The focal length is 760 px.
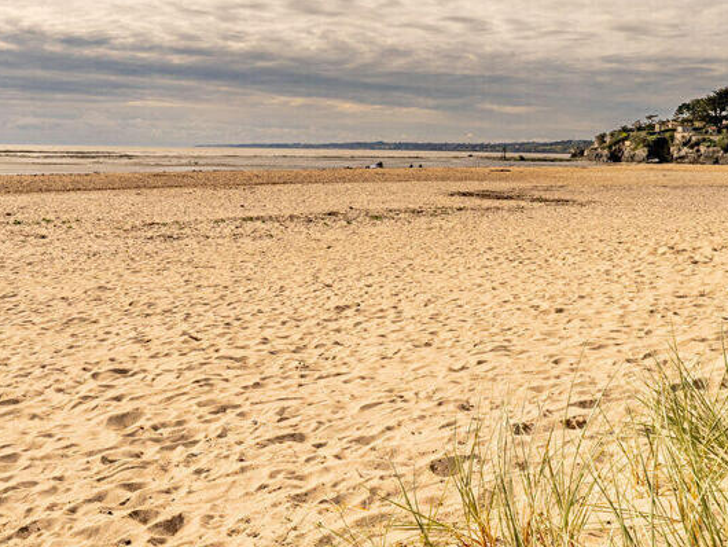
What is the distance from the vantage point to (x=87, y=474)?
516 cm

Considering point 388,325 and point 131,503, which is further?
point 388,325

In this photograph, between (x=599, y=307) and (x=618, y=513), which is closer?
(x=618, y=513)

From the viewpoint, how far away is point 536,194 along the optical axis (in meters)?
31.1

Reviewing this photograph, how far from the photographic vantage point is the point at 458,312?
362 inches

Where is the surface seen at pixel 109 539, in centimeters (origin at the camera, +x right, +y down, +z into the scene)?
(-146, 154, 434)

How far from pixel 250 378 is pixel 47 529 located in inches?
109

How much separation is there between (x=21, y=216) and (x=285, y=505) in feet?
68.3

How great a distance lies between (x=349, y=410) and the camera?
6061 millimetres

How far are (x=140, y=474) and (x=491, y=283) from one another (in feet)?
22.8

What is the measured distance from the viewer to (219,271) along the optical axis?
13151 mm

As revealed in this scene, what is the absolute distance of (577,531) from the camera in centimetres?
355

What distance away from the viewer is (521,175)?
161ft

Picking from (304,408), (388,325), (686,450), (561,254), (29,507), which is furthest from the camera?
(561,254)

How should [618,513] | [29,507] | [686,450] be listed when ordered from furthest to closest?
[29,507] → [686,450] → [618,513]

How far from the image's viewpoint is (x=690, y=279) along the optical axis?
1036 cm

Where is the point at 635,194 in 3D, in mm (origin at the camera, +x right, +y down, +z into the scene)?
(11077, -3166, 30669)

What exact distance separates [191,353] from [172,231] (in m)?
11.7

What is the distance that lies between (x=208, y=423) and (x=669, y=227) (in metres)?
15.0

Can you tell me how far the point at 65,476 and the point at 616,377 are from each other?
4243mm

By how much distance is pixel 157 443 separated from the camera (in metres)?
5.64

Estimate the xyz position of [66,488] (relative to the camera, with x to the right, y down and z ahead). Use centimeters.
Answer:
(-194, 142, 497)

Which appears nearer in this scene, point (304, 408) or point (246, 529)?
point (246, 529)
